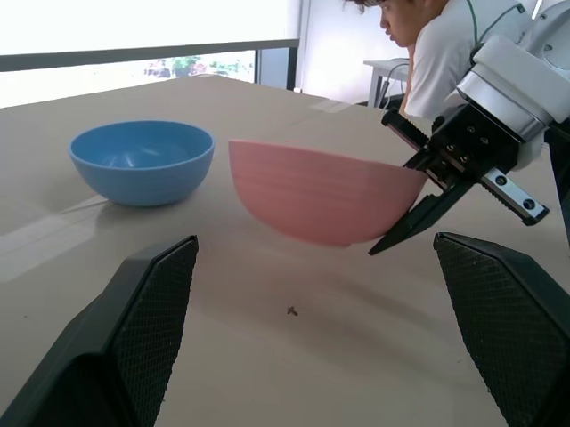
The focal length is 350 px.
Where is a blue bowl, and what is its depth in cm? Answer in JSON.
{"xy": [142, 160], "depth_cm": 39.8}
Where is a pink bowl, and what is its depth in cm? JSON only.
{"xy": [321, 191], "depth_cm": 19.4}
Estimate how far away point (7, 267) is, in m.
0.260
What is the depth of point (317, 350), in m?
0.211
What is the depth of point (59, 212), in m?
0.326
